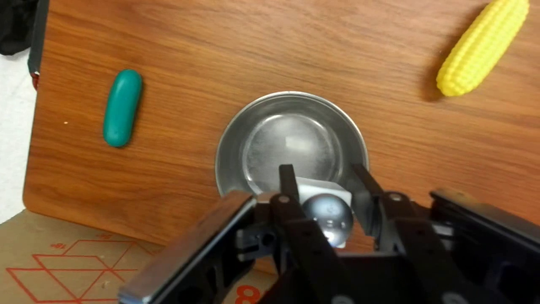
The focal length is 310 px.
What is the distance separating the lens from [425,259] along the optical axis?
0.279 ft

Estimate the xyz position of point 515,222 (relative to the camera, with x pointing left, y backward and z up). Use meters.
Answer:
(-0.086, -0.109, -0.025)

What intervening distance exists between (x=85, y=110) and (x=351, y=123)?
251mm

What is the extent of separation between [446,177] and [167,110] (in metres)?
0.269

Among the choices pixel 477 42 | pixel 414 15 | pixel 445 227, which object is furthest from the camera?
pixel 414 15

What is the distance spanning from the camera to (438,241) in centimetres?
9.4

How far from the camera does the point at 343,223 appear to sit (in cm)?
15.5

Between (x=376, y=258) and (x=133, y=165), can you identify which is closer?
(x=376, y=258)

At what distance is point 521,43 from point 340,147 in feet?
0.587

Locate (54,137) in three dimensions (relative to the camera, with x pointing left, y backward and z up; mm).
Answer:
(214, -306, 16)

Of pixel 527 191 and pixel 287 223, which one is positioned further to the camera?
pixel 527 191

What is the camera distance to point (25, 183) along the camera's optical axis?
31.4cm

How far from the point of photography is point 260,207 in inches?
5.01

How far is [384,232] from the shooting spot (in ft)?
0.389

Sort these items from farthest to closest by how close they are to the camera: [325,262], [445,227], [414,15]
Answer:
[414,15] > [445,227] > [325,262]

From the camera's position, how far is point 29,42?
100.4cm

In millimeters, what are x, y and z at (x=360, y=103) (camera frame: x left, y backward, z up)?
(-82, -284, 46)

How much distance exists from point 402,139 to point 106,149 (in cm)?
28.4

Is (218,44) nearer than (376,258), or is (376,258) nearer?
(376,258)

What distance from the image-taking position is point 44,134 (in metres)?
0.306

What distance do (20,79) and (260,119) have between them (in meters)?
1.168

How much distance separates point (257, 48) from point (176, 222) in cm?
18.7

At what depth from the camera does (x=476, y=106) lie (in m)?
0.278
